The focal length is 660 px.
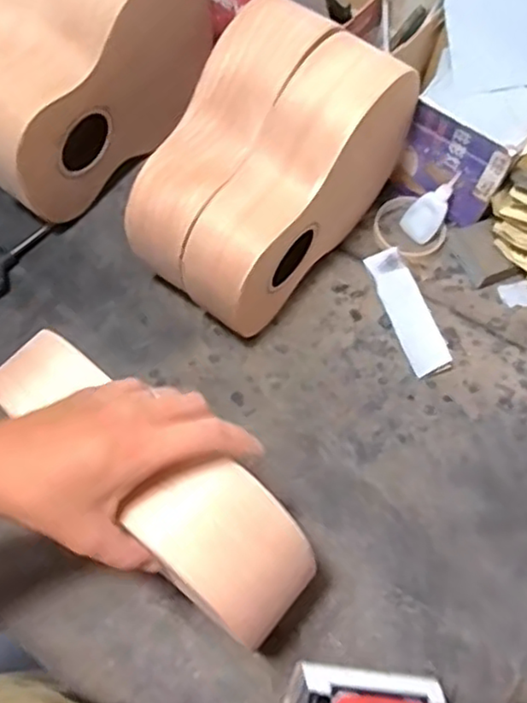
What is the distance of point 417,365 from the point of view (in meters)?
0.703

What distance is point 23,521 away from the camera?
369 mm

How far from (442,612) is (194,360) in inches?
13.63

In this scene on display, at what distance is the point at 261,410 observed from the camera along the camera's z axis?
68.5cm

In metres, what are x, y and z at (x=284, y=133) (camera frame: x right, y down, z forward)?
(0.019, -0.197, 0.589)

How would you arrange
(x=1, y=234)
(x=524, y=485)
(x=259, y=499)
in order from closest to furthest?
(x=259, y=499) < (x=524, y=485) < (x=1, y=234)

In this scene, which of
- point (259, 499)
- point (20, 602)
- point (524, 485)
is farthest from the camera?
point (524, 485)

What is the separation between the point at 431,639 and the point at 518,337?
336mm

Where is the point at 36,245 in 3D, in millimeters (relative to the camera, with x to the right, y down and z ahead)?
(-261, -122, 747)

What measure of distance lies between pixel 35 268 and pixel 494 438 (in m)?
0.533

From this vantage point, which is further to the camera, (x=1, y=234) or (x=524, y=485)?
(x=1, y=234)

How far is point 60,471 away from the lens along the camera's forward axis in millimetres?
371

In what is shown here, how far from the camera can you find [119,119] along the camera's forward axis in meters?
0.714

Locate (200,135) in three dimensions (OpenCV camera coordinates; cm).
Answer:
(-6.0, -20.5, 61.8)

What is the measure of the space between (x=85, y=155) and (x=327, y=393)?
365 mm

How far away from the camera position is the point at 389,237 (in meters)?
0.789

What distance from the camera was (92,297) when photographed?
72.9cm

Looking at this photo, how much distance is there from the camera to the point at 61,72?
0.624m

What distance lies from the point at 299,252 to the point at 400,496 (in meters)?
0.263

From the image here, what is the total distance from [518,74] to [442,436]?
1.348 ft

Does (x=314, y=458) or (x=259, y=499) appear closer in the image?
(x=259, y=499)

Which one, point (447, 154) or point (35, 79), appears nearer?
point (35, 79)

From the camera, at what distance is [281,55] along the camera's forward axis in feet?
1.917
